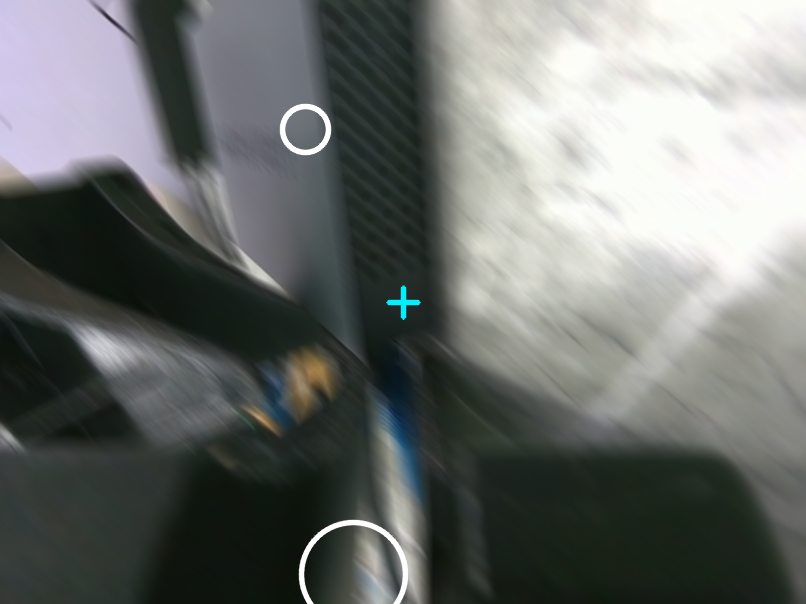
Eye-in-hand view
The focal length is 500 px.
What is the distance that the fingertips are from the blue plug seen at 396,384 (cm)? 0.7 cm.
